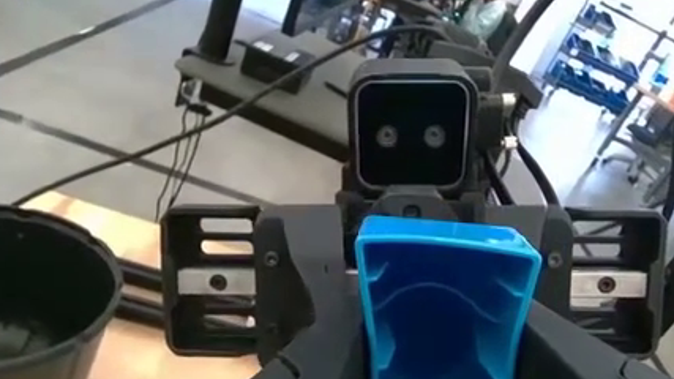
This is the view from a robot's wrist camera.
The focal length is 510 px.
Q: Pick the nearer of pixel 136,299 and pixel 41,3. Format: JSON
A: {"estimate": "pixel 136,299"}
Q: What's the 3D distance pixel 136,299 to pixel 41,3? (Unit: m) Format: JSON
A: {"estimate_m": 3.17}
Q: is pixel 26,7 closer than 1 meter to the camera
Format: JSON
A: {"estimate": false}
Q: Measure the straight-line distance from pixel 46,131 to pixel 101,125. (Unit: m) Format: JSON
A: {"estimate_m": 0.23}
